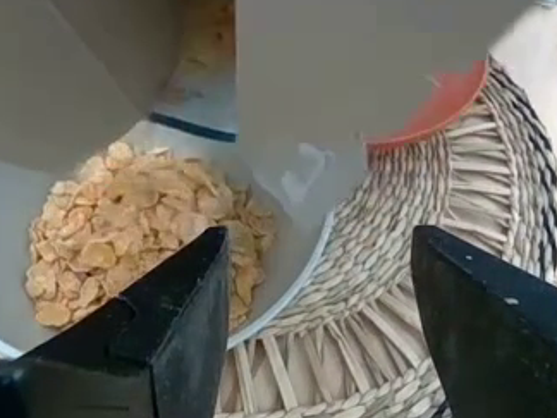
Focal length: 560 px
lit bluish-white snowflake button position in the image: lit bluish-white snowflake button not visible
required lateral move for the bowl at (131, 245): left
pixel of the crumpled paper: not in view
